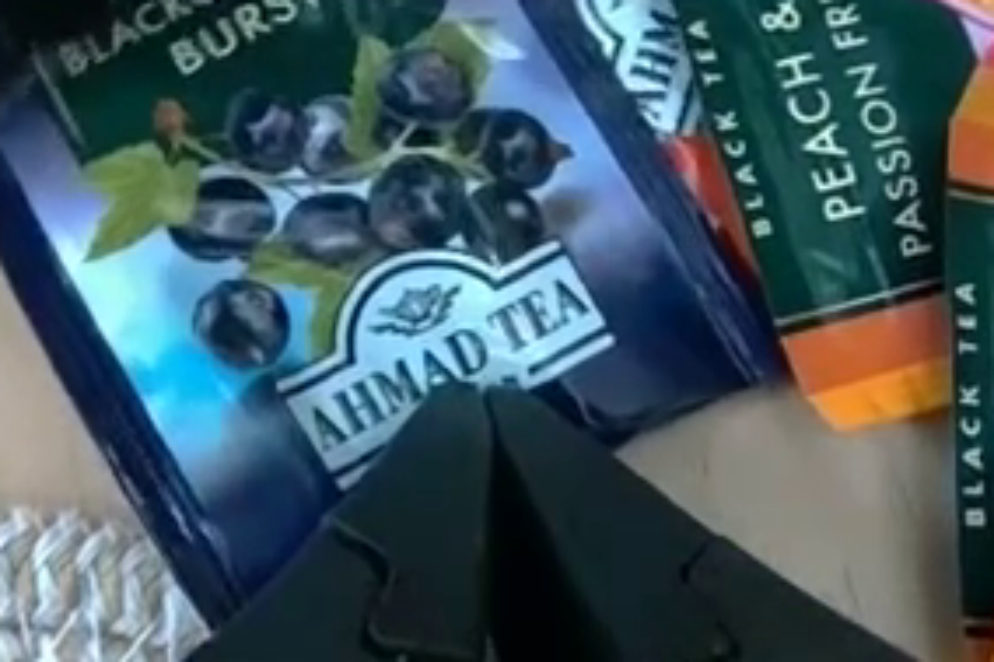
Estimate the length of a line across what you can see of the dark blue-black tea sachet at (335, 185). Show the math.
Actual size: about 6.1 cm
Edge pixels: (33, 320), (606, 65)
Apparent size = sqrt((606 - 33)^2 + (320 - 65)^2) = 627 px
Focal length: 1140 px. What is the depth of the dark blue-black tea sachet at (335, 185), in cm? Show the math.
Depth = focal length * actual size / apparent size = 1140 * 6.1 / 627 = 11.1 cm
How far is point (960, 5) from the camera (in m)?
0.12
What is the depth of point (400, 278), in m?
0.11
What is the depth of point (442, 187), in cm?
11.0
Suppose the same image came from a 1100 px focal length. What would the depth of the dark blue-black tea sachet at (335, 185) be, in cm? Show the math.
Depth = focal length * actual size / apparent size = 1100 * 6.1 / 627 = 10.7 cm
